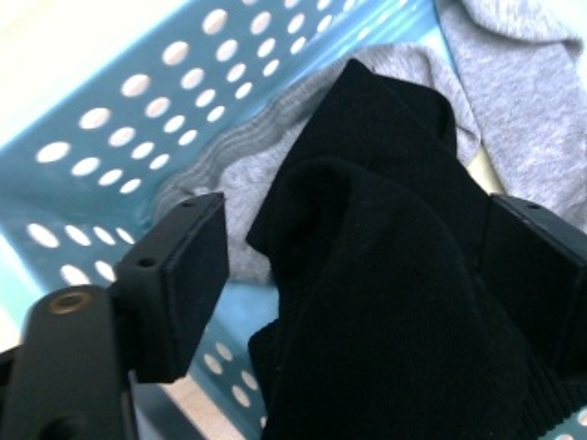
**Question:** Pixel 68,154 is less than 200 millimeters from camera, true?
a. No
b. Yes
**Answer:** b

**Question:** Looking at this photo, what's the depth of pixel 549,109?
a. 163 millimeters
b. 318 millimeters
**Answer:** a

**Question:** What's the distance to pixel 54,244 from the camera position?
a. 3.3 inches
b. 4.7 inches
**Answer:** b

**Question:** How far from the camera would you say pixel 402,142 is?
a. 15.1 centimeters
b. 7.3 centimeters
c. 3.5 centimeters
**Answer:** a

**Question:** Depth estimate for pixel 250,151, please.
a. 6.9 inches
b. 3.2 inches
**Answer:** a

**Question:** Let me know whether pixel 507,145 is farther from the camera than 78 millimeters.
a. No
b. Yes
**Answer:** b

